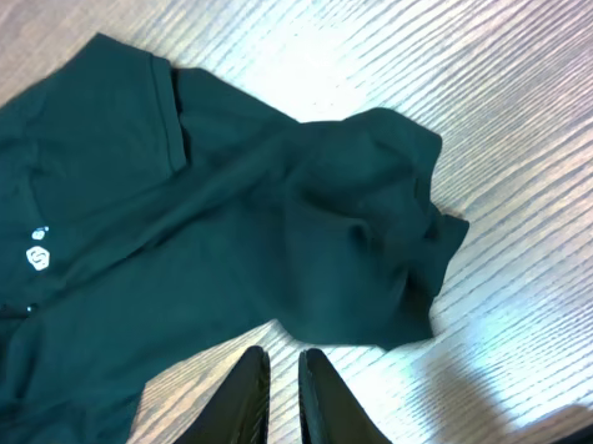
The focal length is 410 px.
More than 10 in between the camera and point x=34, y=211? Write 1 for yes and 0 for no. 1
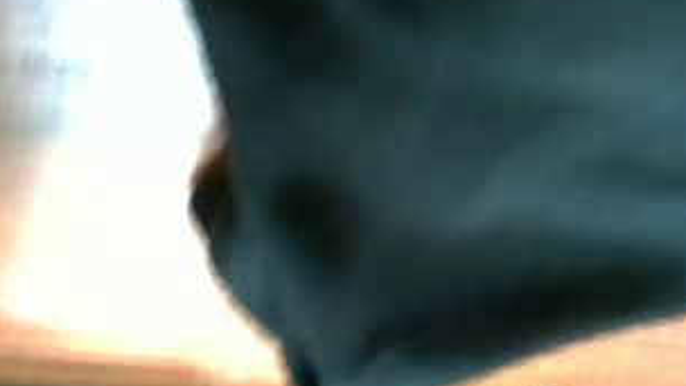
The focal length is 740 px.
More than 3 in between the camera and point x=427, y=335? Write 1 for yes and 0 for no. 1
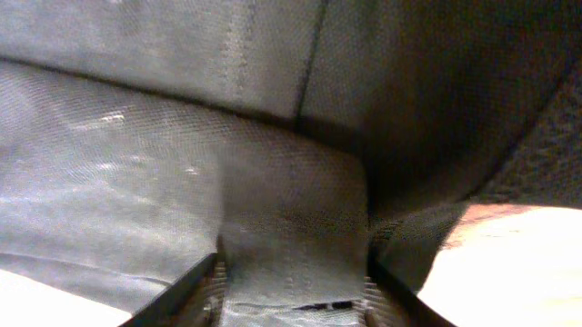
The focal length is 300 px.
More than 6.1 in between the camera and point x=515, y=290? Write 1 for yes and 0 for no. 0
